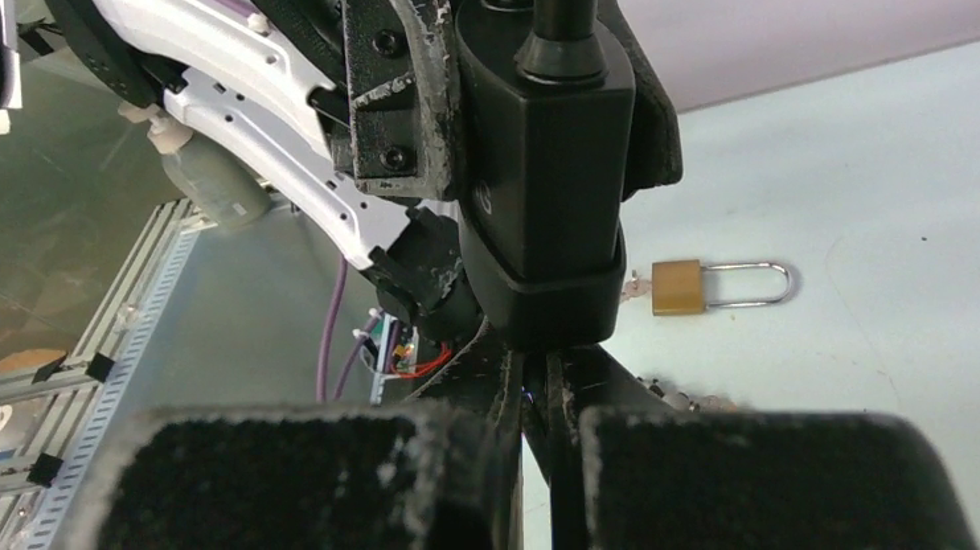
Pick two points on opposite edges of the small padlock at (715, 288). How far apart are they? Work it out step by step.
Physical size ≈ 12.4 cm
Edges: (652, 288), (791, 288)
Apparent size = 791 − 652 = 139 px
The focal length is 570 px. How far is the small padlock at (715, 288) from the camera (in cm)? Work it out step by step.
Distance = focal length × physical size ÷ apparent size = 570 × 12.4 ÷ 139 = 50.8 cm
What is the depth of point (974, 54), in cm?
62.9
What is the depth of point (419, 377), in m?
0.56
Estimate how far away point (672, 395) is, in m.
0.47
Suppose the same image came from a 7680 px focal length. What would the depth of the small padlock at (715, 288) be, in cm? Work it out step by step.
Distance = focal length × physical size ÷ apparent size = 7680 × 12.4 ÷ 139 = 685.1 cm
